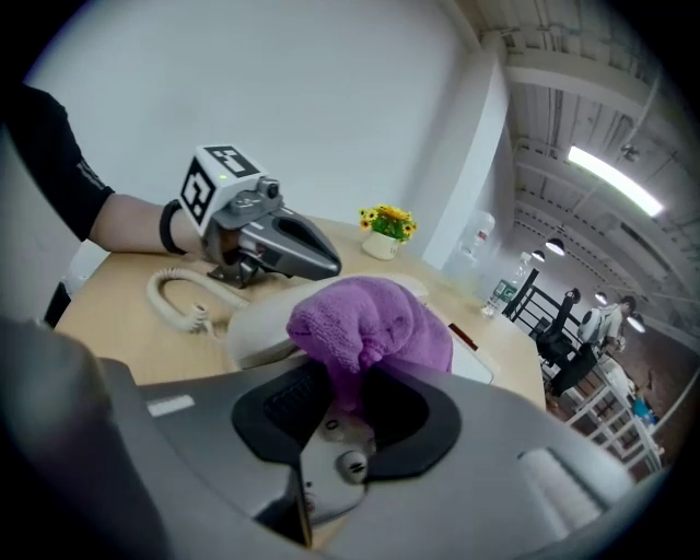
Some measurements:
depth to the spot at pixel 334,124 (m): 0.616
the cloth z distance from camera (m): 0.088
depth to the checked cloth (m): not visible
